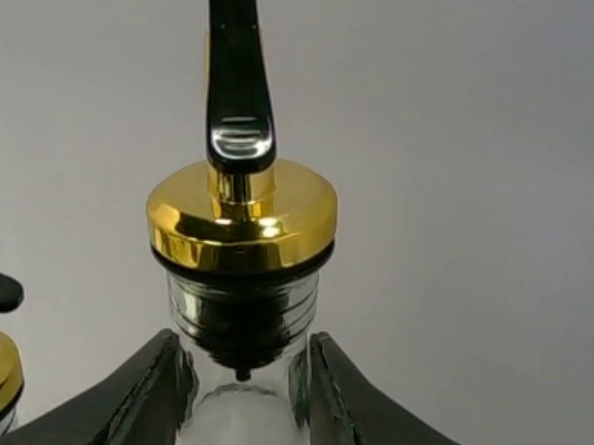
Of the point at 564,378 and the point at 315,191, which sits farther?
the point at 564,378

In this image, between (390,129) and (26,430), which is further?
(390,129)

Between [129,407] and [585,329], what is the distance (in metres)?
0.195

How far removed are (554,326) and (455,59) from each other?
0.109 meters

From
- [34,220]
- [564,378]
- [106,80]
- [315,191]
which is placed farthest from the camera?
[34,220]

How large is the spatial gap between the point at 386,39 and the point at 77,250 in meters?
0.222

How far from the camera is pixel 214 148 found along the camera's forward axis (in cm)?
9.4

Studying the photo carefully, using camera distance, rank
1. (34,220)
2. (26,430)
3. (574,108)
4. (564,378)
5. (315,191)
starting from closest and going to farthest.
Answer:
(26,430), (315,191), (574,108), (564,378), (34,220)

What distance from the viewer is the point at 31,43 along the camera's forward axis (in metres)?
0.318

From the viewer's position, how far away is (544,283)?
0.234 meters

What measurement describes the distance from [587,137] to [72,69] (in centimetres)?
24.2

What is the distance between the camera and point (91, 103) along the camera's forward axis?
31.4 cm

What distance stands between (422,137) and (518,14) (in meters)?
0.053

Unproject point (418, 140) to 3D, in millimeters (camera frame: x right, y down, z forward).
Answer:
(47, -32, 240)

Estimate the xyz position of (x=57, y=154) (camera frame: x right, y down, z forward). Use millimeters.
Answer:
(-135, -38, 337)

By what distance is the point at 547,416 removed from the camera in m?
0.250

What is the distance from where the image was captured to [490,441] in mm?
268

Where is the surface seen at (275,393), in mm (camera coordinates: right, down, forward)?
(-4, 35, 121)

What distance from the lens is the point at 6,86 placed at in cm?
33.6

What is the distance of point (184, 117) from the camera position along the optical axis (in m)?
0.290

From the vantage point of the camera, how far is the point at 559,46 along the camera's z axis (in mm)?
206

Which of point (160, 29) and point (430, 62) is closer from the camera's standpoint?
point (430, 62)

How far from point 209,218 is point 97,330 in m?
0.302
